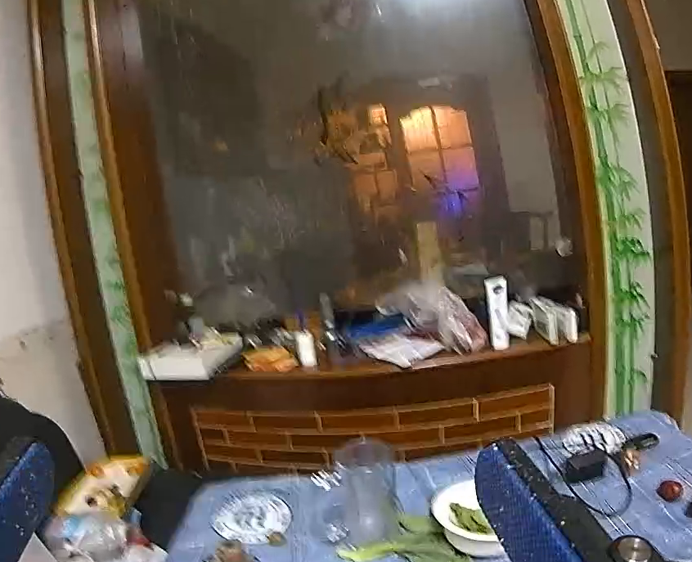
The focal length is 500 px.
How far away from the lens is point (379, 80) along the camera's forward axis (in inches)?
49.91

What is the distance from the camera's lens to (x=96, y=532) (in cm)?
94.6

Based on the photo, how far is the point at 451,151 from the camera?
1267mm

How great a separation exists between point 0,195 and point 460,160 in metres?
1.472

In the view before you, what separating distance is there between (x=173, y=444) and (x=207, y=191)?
77.7 centimetres

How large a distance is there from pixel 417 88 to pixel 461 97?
0.388 feet

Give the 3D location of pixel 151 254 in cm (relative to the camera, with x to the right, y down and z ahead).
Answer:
(-57.5, -8.1, 141.9)

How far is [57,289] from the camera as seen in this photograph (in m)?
1.645

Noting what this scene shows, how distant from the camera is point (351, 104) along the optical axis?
4.248 ft

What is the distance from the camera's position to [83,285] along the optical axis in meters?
1.441

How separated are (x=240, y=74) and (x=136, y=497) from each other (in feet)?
4.001

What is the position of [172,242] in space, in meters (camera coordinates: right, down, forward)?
(-0.538, -0.122, 1.500)

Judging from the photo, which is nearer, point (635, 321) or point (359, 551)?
point (359, 551)

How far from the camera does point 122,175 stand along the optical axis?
1.317 m

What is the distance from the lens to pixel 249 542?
0.672 metres

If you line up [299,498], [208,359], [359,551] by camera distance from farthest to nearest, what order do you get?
[208,359]
[299,498]
[359,551]

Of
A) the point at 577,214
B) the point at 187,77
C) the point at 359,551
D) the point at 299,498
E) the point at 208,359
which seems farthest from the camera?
the point at 187,77

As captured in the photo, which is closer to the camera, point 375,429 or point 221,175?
point 375,429

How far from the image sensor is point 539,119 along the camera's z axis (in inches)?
47.42

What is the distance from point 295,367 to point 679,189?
1.088 m

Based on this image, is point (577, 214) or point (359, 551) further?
point (577, 214)

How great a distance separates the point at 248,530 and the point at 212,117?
1138 mm

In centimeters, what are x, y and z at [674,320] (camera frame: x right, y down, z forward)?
(86.6, 9.3, 110.9)
